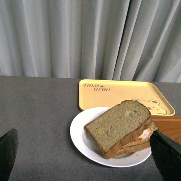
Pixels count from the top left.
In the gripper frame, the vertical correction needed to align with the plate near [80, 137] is 0.212 m down.
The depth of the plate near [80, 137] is 0.405 m.
